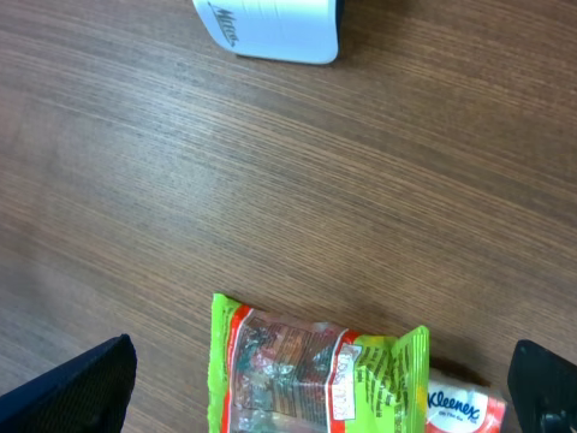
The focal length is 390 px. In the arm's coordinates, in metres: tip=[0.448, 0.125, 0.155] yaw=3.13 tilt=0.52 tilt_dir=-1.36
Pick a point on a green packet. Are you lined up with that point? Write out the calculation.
Green packet: pixel (308, 378)
Spot straight below the gripper: (353, 288)
Gap right in the picture ≈ -0.023 m
Gap up in the picture ≈ -0.046 m
Picture right, in the arm's axes = (cos(yaw), sin(yaw)) = (cos(3.13), sin(3.13)) = (-1.000, 0.012)
Picture up, in the arm's axes = (-sin(yaw), cos(yaw)) = (-0.012, -1.000)
Move = gap right × picture right + gap up × picture up = -0.023 × (-1.000, 0.012) + (-0.046) × (-0.012, -1.000) = (0.024, 0.046) m
New position = tip + move = (0.448, 0.125) + (0.024, 0.046) = (0.472, 0.171) m
Length of the move = √(0.024² + 0.046²) = 0.052 m
Lined up (within 0.02 m)? 0.052 ≥ 0.02, so no
